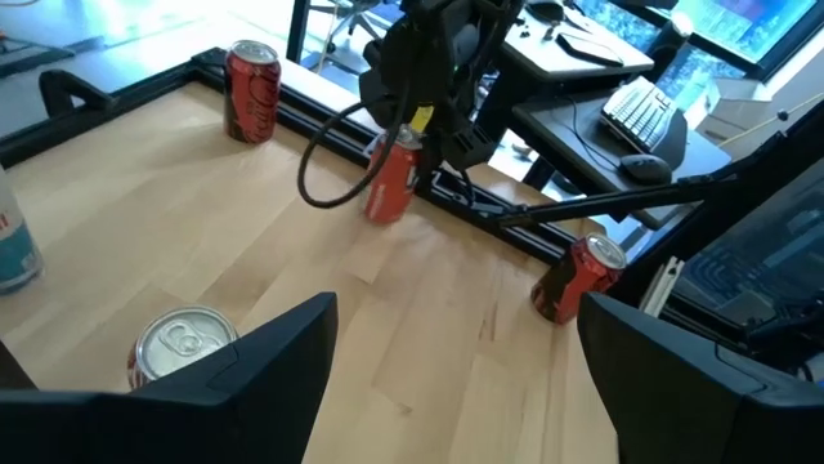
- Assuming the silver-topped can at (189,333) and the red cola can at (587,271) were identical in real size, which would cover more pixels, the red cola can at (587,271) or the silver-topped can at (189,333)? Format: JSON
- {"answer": "the silver-topped can"}
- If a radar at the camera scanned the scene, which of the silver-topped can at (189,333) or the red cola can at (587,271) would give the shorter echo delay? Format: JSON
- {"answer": "the silver-topped can"}
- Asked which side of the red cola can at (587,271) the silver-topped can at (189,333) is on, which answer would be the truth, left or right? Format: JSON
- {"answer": "left"}
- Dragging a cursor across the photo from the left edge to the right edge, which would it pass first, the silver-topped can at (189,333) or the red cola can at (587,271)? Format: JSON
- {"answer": "the silver-topped can"}
